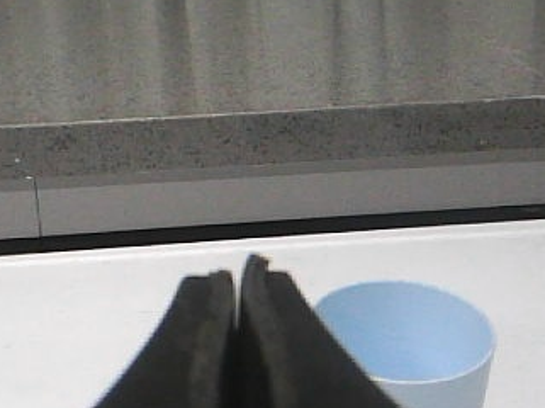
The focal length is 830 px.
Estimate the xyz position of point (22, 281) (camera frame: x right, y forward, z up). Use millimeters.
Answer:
(-165, 552, -51)

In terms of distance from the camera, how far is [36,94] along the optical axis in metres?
0.619

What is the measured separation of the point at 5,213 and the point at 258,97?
7.76 inches

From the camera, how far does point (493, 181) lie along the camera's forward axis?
622mm

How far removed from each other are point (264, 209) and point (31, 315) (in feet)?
0.595

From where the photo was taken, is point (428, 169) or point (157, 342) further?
point (428, 169)

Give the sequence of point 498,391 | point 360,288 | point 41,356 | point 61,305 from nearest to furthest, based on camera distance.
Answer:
point 360,288
point 498,391
point 41,356
point 61,305

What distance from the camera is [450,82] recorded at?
619 mm

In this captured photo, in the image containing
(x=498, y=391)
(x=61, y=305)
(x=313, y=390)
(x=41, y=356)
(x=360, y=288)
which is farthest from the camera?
(x=61, y=305)

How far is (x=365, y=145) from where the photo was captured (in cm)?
58.6

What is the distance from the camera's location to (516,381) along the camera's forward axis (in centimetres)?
45.4

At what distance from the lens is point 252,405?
3.86 inches

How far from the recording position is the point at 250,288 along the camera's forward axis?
11.3 cm

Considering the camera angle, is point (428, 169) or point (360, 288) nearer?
point (360, 288)

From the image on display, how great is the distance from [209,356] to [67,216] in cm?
51.3

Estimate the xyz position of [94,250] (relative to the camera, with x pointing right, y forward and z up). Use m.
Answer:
(-0.127, 0.591, -0.033)

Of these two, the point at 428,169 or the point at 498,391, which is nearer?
the point at 498,391

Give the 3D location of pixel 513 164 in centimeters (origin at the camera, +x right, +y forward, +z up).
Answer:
(17.5, 61.7, 3.0)

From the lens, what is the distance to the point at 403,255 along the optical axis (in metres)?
0.578

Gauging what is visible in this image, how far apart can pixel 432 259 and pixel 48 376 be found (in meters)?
0.264

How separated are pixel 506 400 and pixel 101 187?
0.299 meters

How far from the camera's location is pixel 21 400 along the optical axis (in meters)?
0.441

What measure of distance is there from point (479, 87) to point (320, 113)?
0.410 ft
